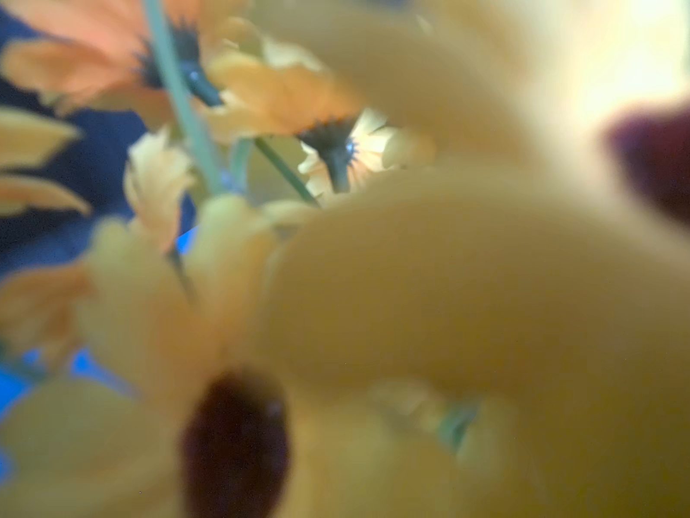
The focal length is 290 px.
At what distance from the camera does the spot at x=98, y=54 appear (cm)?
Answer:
8.4 cm
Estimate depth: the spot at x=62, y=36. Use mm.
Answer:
81 mm
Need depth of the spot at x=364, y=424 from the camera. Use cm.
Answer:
6.1 cm
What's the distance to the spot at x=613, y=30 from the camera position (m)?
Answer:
0.049 m
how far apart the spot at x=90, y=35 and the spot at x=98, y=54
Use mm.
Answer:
4 mm
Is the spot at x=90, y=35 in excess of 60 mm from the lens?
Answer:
yes
